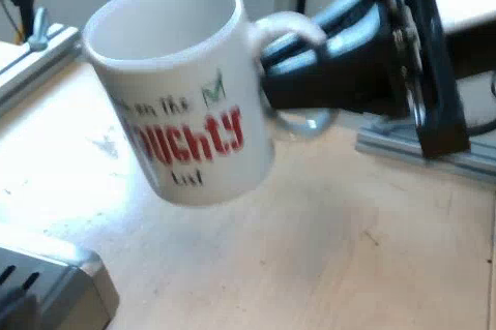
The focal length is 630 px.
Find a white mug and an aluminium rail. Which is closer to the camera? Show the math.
White mug: pixel (183, 91), depth: about 29.3 cm
Aluminium rail: pixel (493, 165), depth: about 57.8 cm
Compare the depths: 29.3 < 57.8
Answer: white mug
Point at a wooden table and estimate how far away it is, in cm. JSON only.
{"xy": [318, 277], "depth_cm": 47.2}
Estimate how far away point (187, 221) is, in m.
0.508
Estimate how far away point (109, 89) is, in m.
0.306
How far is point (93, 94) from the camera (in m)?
0.647
